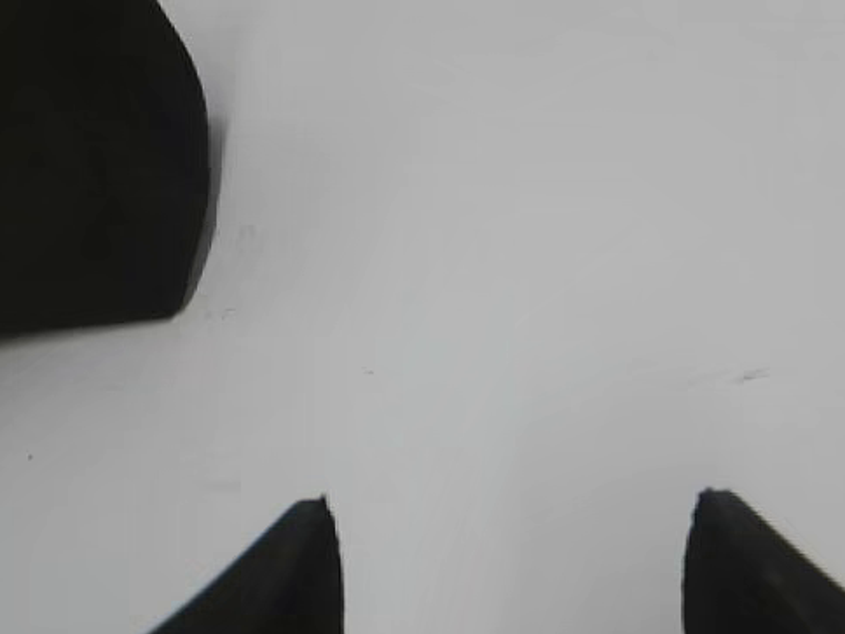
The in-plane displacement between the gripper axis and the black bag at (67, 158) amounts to 7.0 inches to the left and 0.5 inches up.
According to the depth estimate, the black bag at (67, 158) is 13.9 inches from the camera.
